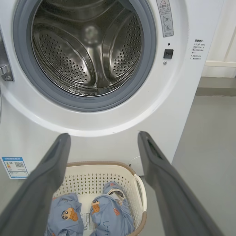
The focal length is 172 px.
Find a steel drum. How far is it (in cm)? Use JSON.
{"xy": [84, 45], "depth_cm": 42.6}
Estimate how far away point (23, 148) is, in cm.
50.6
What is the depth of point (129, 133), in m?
0.504
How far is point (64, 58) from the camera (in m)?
0.435
